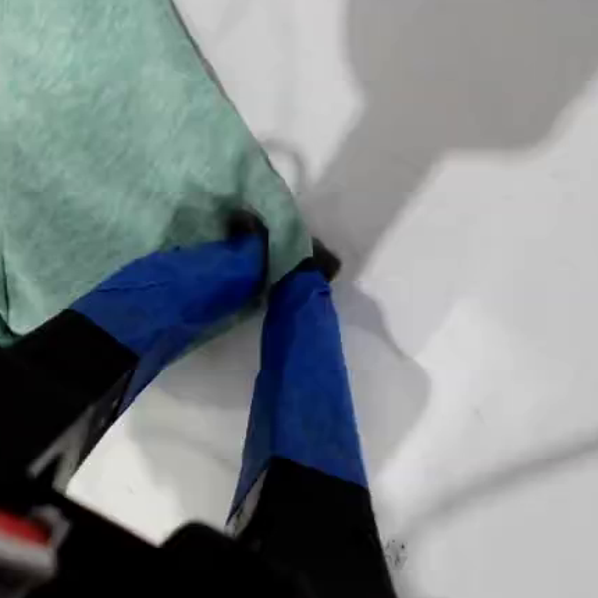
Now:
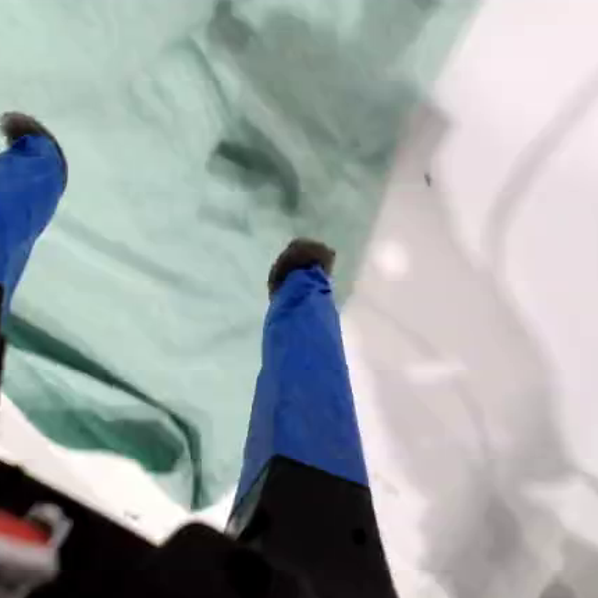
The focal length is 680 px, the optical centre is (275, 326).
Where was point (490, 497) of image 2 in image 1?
out of view
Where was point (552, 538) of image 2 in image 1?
out of view
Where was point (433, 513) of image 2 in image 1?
out of view
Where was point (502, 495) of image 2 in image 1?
out of view
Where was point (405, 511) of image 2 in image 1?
out of view
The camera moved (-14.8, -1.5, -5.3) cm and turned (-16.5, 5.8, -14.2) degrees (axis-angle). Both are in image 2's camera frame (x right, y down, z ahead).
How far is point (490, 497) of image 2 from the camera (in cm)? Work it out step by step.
In image 1: out of view, so can't triangulate
Estimated depth ~ 32.3 cm
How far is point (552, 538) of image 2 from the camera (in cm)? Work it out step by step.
In image 1: out of view, so can't triangulate
Estimated depth ~ 31.9 cm
